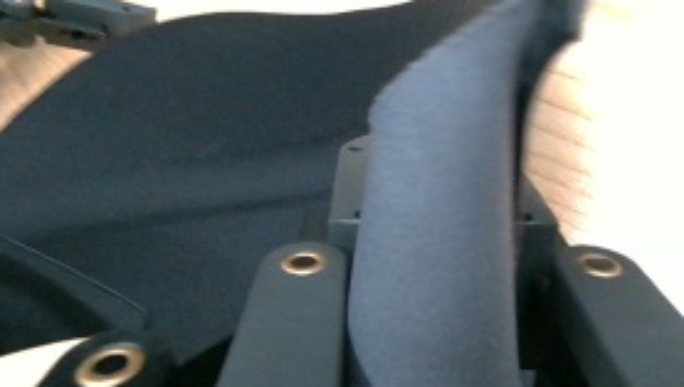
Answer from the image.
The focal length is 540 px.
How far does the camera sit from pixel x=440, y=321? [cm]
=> 5.9 cm
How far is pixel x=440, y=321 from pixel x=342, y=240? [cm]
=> 2.8 cm
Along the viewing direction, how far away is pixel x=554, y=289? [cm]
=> 7.3 cm
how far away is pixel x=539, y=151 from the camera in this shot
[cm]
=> 14.6 cm
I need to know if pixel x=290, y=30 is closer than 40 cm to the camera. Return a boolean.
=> True
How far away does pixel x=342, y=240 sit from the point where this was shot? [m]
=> 0.083 m
